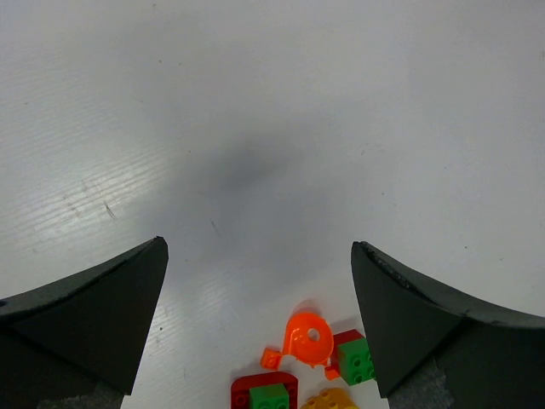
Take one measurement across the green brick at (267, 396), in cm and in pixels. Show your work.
Actual span ≈ 3.2 cm
Opposite edges: (250, 396), (288, 396)
Span in the image = 288 - 250 = 38 px
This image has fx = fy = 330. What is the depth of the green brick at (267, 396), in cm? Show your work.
Depth = focal length × actual span / span in the image = 330 × 3.2 / 38 = 27.8 cm
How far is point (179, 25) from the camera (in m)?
0.275
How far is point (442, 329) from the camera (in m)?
0.072
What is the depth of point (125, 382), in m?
0.110
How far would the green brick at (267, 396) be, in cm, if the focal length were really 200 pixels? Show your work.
Depth = focal length × actual span / span in the image = 200 × 3.2 / 38 = 16.8 cm
